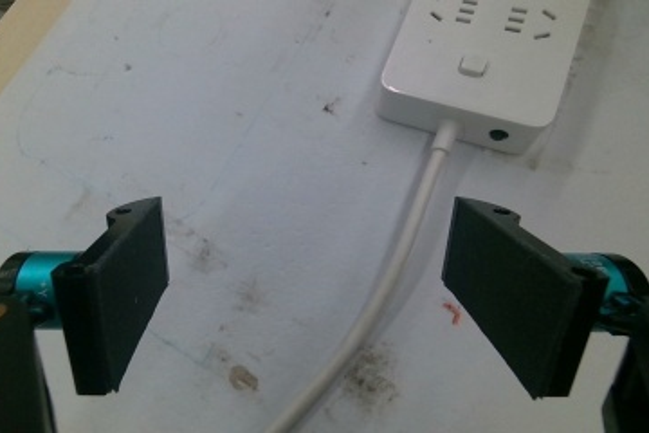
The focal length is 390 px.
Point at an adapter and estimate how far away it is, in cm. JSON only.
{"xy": [482, 55], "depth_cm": 20.3}
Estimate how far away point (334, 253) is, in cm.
21.6
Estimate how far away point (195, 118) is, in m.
0.263
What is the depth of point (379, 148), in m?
0.230
